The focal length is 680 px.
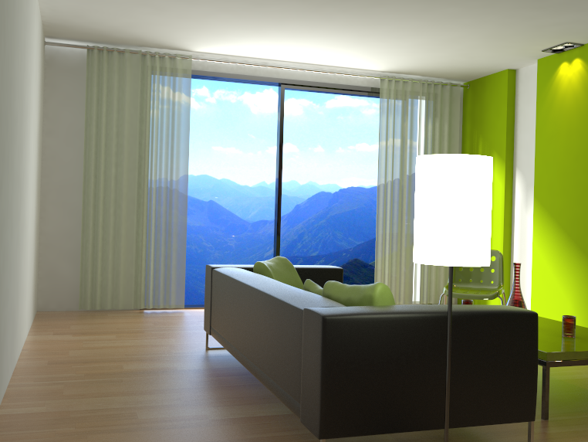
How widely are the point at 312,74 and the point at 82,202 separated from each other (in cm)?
279

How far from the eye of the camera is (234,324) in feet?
13.6

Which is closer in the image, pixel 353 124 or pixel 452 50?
pixel 452 50

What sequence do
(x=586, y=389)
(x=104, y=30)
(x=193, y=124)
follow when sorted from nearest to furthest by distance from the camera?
(x=586, y=389) → (x=104, y=30) → (x=193, y=124)

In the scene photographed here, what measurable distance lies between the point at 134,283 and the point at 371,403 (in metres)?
4.59

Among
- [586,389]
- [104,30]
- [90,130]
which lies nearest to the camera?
[586,389]

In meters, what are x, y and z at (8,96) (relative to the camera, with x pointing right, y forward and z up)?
(-1.43, 3.47, 0.63)

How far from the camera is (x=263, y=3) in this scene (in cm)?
528

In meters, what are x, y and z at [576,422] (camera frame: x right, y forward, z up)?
(1.44, 3.45, -1.02)

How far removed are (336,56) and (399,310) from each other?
464 cm

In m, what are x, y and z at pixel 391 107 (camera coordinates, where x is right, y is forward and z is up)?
(1.10, 7.67, 1.28)

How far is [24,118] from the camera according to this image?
4.47 m

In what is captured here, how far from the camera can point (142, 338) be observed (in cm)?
544

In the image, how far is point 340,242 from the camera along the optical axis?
1376cm

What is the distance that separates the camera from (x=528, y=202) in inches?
277

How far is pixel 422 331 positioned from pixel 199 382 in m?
1.77

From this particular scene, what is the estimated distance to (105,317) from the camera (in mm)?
6432

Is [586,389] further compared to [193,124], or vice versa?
[193,124]

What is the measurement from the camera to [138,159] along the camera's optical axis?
688 cm

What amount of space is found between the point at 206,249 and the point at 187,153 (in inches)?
261

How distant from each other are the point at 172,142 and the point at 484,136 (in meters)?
3.45

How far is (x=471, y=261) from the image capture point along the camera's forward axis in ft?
7.89

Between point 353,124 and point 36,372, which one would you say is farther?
point 353,124
